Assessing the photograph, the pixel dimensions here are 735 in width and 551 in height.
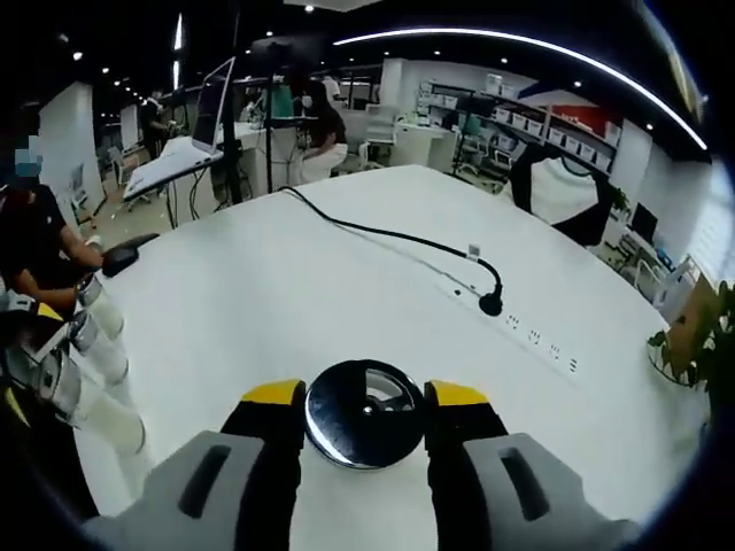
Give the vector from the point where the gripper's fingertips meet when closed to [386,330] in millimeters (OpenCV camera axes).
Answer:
(14, 9, 148)

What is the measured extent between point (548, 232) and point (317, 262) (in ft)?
2.28

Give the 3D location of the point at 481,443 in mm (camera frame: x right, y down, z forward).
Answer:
(34, 49, 51)

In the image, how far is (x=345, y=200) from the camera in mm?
547

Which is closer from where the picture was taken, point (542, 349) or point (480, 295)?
point (542, 349)

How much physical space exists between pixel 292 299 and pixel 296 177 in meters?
1.79

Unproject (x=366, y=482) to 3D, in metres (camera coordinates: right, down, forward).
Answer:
(0.002, 0.172, 0.144)

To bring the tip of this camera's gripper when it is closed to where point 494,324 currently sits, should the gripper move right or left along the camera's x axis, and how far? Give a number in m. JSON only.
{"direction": "right", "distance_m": 0.167}

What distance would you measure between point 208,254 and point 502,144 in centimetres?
494.2

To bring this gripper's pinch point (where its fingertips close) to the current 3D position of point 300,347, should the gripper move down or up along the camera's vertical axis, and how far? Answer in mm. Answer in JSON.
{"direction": "down", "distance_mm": 23}

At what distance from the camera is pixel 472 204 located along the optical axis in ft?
2.07

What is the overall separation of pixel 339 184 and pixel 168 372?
1.947 feet

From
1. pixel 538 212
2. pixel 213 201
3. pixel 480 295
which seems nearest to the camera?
pixel 480 295

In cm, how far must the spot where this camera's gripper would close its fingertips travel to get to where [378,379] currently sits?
2.6

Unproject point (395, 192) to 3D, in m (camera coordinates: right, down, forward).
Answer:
(0.084, -0.223, 0.622)

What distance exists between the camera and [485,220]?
1.820 ft

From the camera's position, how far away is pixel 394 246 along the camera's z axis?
41.4cm

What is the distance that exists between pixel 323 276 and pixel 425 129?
326.7 centimetres

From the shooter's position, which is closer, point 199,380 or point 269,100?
point 199,380

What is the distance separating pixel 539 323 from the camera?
0.974ft

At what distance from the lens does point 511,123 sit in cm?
317.6

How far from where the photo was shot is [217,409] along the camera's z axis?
0.572 feet

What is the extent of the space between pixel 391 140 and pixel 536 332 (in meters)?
2.96

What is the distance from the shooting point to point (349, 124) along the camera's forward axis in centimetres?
207.7

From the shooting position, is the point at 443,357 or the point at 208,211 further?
the point at 208,211

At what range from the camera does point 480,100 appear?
2.38m

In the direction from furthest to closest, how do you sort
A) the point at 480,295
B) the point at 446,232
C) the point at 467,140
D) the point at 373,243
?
the point at 467,140 > the point at 446,232 > the point at 373,243 > the point at 480,295
